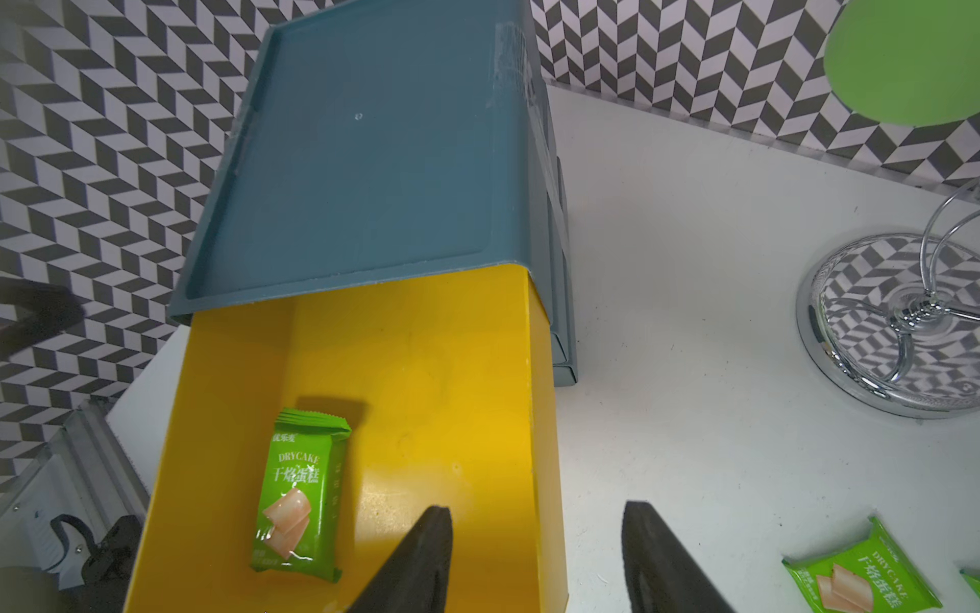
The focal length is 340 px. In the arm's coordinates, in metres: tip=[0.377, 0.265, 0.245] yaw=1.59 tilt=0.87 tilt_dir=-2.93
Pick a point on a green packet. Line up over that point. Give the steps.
Green packet: pixel (302, 493)
Where the gripper would land: (530, 500)
Offset right in the image ≈ -0.137 m
Offset up in the image ≈ -0.003 m
Image right, in the arm's axes = (cos(yaw), sin(yaw)) = (cos(1.59), sin(1.59)) = (-0.019, 1.000)
Image up, in the arm's axes = (-sin(yaw), cos(yaw)) = (-1.000, -0.019)
Move = offset right × image right + offset up × image up = -0.137 × (-0.019, 1.000) + (-0.003) × (-1.000, -0.019) = (0.006, -0.137) m
Target = tip + move = (0.377, 0.265) + (0.006, -0.137) = (0.383, 0.128) m
Length of the move = √(0.006² + (-0.137)²) = 0.137 m
Already lined up (within 0.02 m)? 0.137 ≥ 0.02, so no
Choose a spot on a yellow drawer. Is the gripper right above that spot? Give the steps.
Yellow drawer: pixel (440, 372)
Where the gripper would land: (530, 500)
Offset right in the image ≈ -0.060 m
Offset up in the image ≈ 0.058 m
Image right, in the arm's axes = (cos(yaw), sin(yaw)) = (cos(1.59), sin(1.59)) = (-0.019, 1.000)
Image up, in the arm's axes = (-sin(yaw), cos(yaw)) = (-1.000, -0.019)
Move = offset right × image right + offset up × image up = -0.060 × (-0.019, 1.000) + 0.058 × (-1.000, -0.019) = (-0.057, -0.061) m
Target = tip + move = (0.377, 0.265) + (-0.057, -0.061) = (0.320, 0.204) m
Length of the move = √((-0.057)² + (-0.061)²) = 0.083 m
Lined up (within 0.02 m)? 0.083 ≥ 0.02, so no
